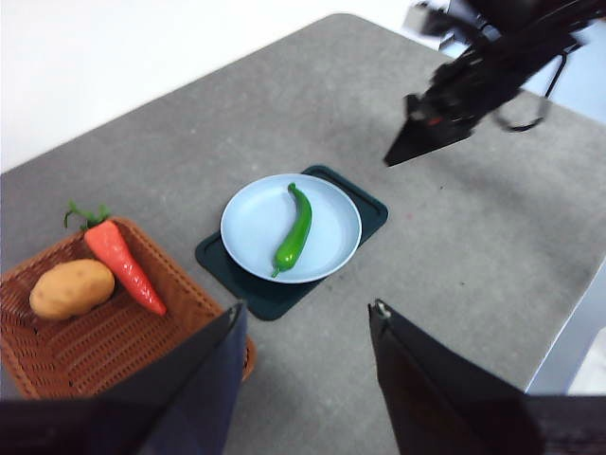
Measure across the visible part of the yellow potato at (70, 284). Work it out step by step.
Actual span ≈ 6.3 cm
Edges: (64, 262), (78, 313)
Span in the image = √((78 - 64)² + (313 - 262)²) = 53 px
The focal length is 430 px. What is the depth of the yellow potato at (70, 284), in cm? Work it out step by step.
Depth = focal length × actual span / span in the image = 430 × 6.3 / 53 = 51.1 cm
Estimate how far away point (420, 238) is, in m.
0.645
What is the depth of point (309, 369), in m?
0.512
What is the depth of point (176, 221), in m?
0.654
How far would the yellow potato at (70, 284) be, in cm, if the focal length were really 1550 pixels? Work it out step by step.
Depth = focal length × actual span / span in the image = 1550 × 6.3 / 53 = 184.2 cm
